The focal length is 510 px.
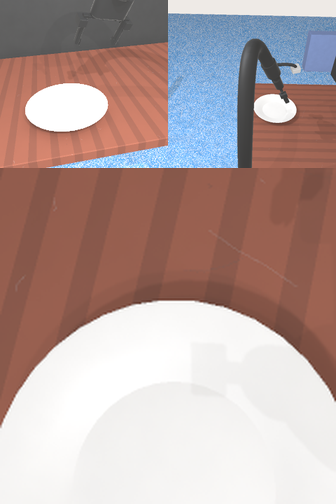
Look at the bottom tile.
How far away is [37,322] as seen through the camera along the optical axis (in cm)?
40.4

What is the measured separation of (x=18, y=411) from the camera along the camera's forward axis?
36.8 cm

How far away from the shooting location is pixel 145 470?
0.35m

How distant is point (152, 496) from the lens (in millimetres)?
341

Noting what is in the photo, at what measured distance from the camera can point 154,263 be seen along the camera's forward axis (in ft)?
1.25

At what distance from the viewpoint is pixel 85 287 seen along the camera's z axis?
0.40m
